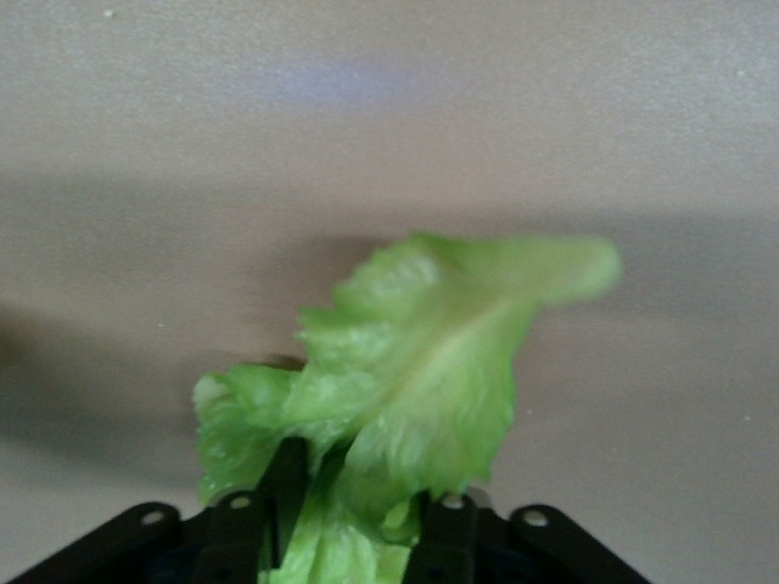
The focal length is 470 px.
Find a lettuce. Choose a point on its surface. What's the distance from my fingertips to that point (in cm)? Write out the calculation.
Where the fingertips would meet: pixel (361, 465), depth ≈ 16.4 cm
Lettuce: pixel (402, 396), depth ≈ 12.7 cm
Forward = object depth - fingertip depth = 12.7 - 16.4 = -3.7 cm
Right of the fingertips ≈ 1.3 cm
Down from the fingertips ≈ -3.2 cm
Straight-line distance = √(forward² + right² + down²) = √((-3.7)² + 1.3² + (-3.2)²) = 5.1 cm
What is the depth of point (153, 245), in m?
0.139
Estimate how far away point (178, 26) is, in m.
0.122
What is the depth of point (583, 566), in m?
0.093
